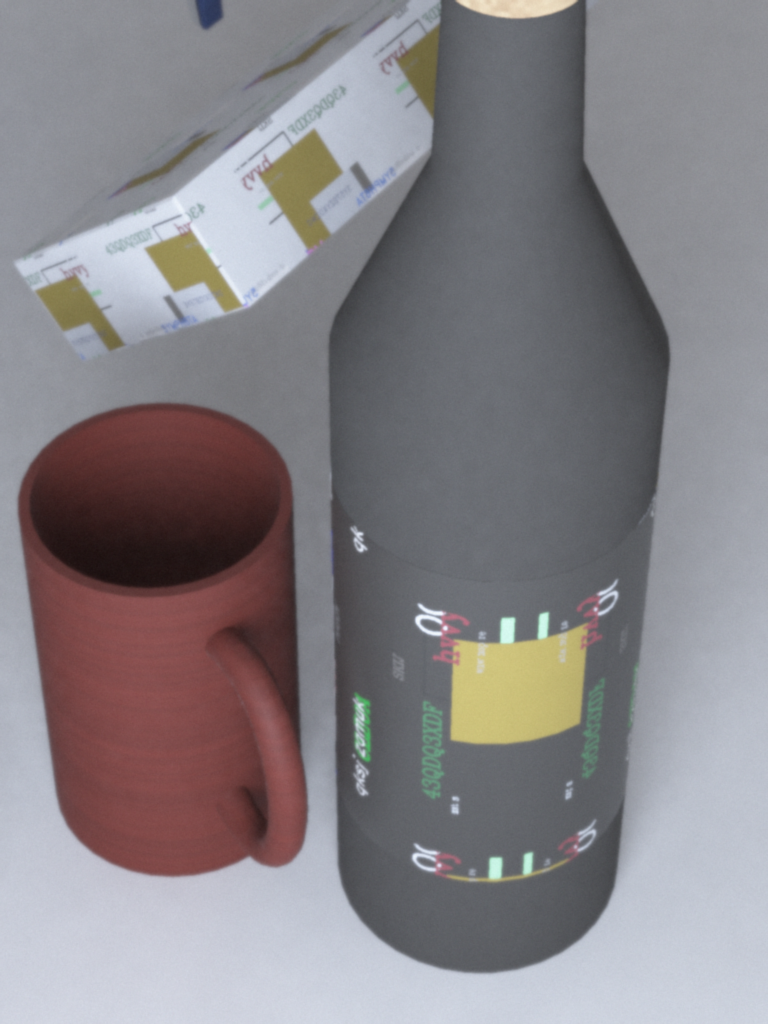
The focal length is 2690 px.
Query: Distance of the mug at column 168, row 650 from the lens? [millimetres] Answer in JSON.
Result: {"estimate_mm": 660}
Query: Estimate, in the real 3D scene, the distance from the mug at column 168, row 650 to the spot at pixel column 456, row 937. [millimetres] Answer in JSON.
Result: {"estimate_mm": 109}
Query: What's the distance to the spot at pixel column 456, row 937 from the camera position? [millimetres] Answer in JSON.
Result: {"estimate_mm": 693}
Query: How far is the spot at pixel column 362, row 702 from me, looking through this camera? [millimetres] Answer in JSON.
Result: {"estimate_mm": 649}
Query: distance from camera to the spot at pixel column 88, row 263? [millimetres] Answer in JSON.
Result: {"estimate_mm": 753}
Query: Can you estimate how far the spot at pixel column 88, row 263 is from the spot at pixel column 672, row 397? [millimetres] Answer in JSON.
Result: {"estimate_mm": 207}
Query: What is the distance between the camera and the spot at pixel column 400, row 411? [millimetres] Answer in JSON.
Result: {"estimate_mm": 574}
